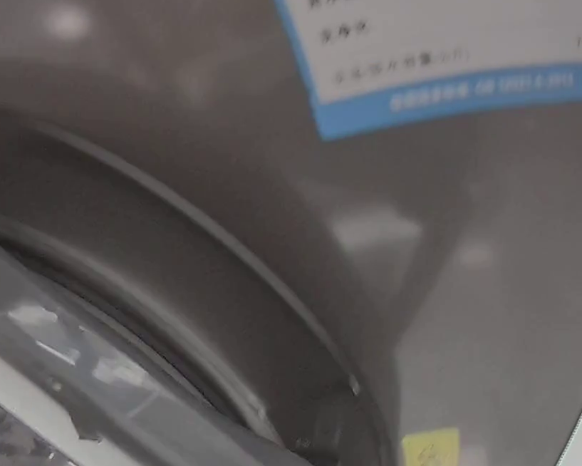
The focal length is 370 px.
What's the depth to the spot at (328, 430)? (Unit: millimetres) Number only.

128

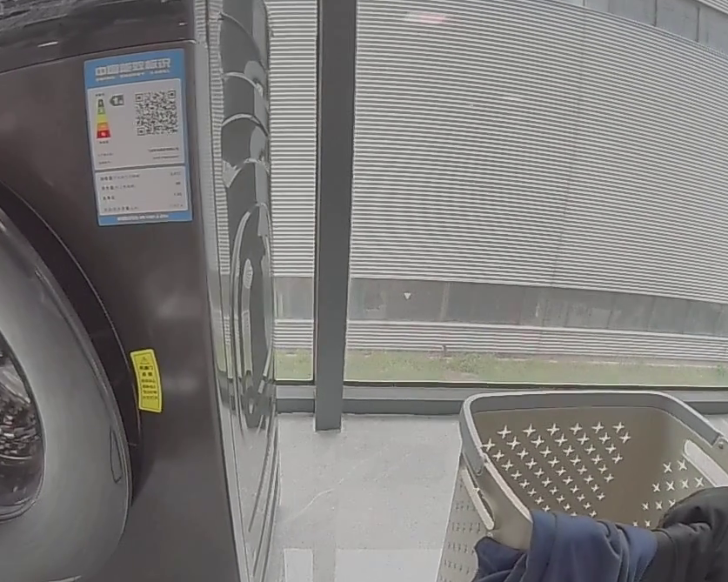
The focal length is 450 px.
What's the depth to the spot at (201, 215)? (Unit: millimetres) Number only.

293

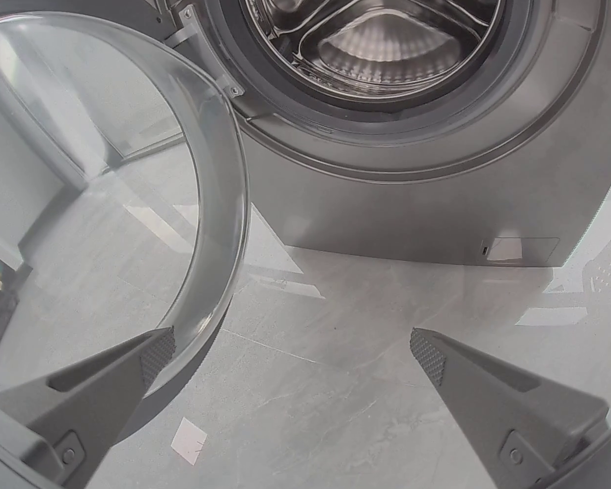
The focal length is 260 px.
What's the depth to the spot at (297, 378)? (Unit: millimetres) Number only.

472

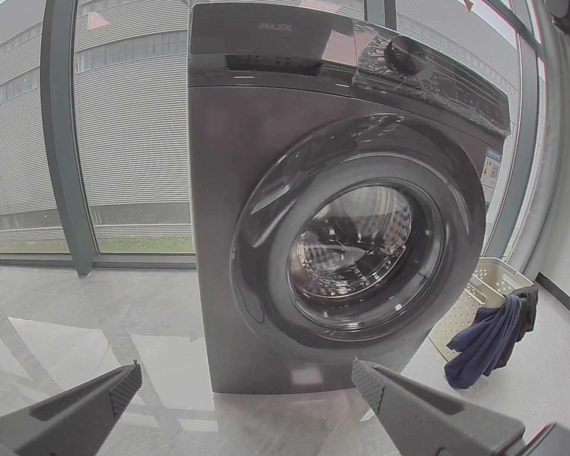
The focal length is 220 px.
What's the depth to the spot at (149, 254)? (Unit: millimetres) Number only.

1086

